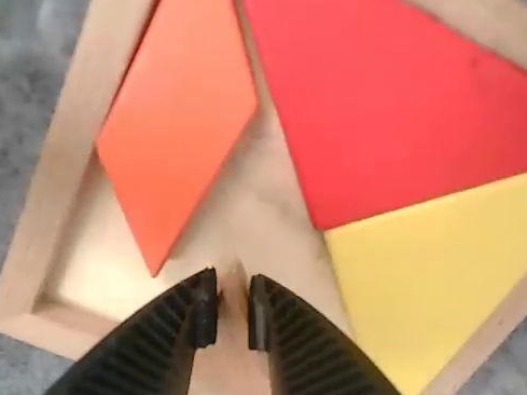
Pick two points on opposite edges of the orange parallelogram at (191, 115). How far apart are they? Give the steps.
Actual size: about 2.6 cm
Endpoints: (122, 84), (239, 137)
Size in pixels = sqrt((239 - 122)^2 + (137 - 84)^2) = 128 px
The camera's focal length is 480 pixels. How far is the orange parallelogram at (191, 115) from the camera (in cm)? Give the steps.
Depth = focal length * actual size / size in pixels = 480 * 2.6 / 128 = 9.8 cm
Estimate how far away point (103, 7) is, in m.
0.093
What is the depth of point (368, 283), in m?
0.117
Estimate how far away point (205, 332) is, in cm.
11.0
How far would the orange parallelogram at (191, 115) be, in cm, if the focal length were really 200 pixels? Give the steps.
Depth = focal length * actual size / size in pixels = 200 * 2.6 / 128 = 4.1 cm
